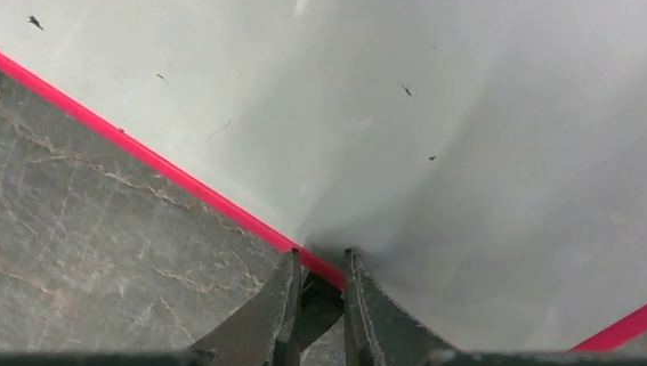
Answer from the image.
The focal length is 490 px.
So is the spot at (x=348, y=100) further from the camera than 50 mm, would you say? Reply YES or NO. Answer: YES
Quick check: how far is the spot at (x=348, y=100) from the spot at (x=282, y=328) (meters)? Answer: ~0.061 m
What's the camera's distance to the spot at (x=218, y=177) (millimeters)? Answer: ~146 mm
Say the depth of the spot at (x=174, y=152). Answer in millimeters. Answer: ~146 mm
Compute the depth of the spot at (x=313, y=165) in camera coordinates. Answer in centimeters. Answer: ~13.4 cm
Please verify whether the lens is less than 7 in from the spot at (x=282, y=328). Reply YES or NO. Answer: YES
